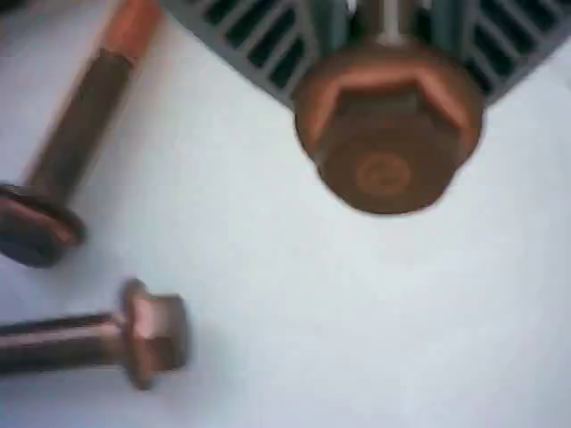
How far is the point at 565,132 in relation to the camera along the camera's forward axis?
179 mm

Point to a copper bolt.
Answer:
(388, 134)

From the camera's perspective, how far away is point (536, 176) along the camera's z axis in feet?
0.62

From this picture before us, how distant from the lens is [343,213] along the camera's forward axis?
0.20 metres

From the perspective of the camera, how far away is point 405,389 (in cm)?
24.7
